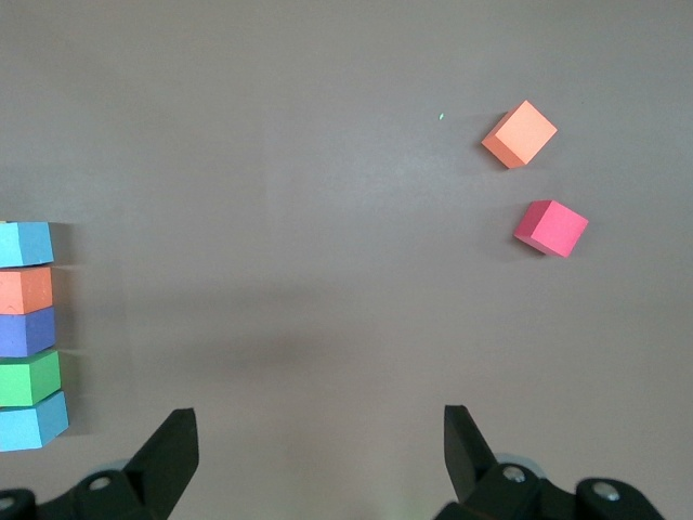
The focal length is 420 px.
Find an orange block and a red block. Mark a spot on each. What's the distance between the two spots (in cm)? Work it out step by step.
Orange block: at (521, 134), depth ≈ 56.2 cm
Red block: at (552, 228), depth ≈ 58.2 cm
Gap in the image plane ≈ 13.4 cm
Depth gap = 58.2 - 56.2 = 2.0 cm
Distance = √(gap in the image plane² + depth gap²) = √(13.4² + 2.0²) = 13.5 cm
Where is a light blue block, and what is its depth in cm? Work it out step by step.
Pixel: (25, 241)
Edge pixels: (27, 222), (27, 265)
Apparent size = 265 - 222 = 43 px
True size ≈ 6.0 cm
Depth = focal length · true size / apparent size = 420 · 6.0 / 43 = 58.6 cm
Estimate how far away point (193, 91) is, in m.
0.61
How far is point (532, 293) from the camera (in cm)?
64.9
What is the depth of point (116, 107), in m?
0.61
